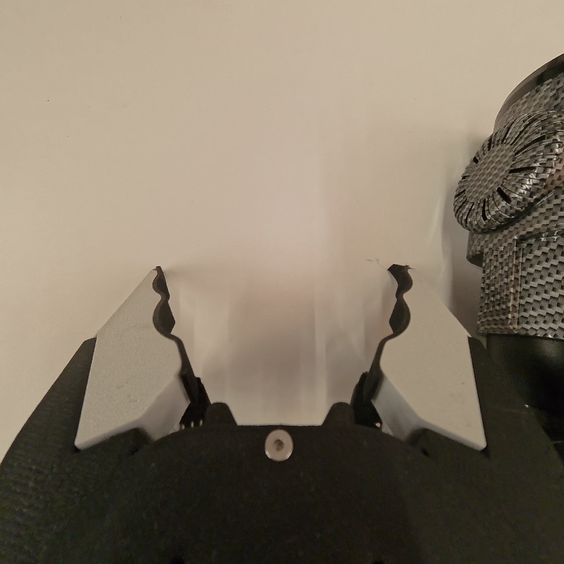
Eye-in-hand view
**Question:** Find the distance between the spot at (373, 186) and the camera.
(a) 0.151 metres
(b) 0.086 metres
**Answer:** (a)

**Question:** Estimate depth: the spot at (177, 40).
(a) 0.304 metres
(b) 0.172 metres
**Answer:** (b)

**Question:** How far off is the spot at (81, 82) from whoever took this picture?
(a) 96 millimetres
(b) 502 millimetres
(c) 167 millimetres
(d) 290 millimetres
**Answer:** (c)

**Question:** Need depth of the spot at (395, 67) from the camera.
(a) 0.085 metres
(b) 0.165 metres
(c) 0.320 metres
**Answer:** (b)

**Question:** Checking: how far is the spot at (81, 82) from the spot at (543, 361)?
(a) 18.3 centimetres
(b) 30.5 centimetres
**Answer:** (b)

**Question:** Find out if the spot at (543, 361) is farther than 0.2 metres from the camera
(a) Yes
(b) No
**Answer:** (b)

